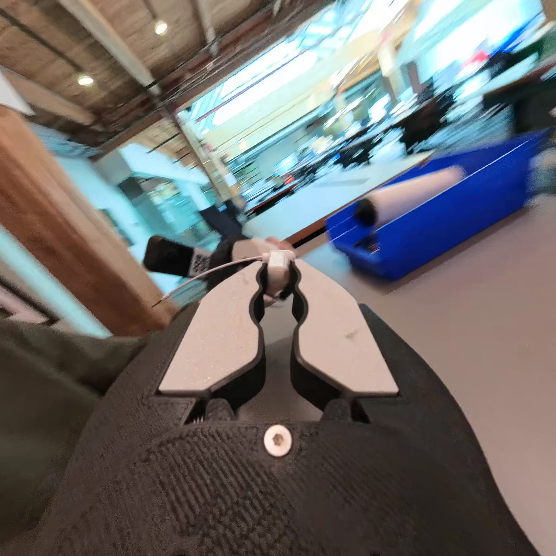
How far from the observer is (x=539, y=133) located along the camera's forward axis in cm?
34.4

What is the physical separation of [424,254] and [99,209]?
16.829ft

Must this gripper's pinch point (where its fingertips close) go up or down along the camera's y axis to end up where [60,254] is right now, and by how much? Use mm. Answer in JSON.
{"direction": "up", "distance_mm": 63}

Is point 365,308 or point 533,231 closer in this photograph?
point 365,308

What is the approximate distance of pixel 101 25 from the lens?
100.82 inches

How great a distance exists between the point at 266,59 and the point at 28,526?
638.4 centimetres

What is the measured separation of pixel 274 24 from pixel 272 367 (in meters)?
5.883

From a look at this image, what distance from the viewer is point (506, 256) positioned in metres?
0.321

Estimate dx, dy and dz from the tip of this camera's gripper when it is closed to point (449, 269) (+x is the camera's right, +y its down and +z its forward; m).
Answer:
(0.260, -0.005, 0.210)

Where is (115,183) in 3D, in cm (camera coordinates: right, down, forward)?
(-328.8, -191.3, 473.4)

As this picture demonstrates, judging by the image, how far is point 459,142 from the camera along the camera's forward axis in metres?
3.421

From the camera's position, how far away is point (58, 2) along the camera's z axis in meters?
2.402

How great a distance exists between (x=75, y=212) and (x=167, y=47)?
4.749 m

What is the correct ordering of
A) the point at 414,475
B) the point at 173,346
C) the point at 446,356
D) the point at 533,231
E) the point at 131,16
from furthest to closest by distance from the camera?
the point at 131,16 → the point at 533,231 → the point at 446,356 → the point at 173,346 → the point at 414,475

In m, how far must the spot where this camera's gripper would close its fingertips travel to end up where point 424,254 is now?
0.341

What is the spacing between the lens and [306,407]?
278mm

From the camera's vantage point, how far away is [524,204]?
386 millimetres

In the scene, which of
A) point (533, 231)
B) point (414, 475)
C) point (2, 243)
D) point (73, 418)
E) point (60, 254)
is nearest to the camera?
point (414, 475)

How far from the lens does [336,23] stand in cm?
444.0

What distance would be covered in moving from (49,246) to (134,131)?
5.095m

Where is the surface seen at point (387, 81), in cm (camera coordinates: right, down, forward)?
(116.4, -208.3, 247.6)

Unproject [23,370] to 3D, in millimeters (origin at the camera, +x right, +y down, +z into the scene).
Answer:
(-317, 115, 291)

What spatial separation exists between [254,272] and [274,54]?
6.335 m

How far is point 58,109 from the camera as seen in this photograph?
3335 mm

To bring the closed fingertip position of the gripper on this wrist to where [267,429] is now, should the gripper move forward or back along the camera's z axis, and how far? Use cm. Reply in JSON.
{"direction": "back", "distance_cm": 9.3}

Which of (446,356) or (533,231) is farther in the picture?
(533,231)

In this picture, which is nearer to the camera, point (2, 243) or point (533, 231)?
point (533, 231)
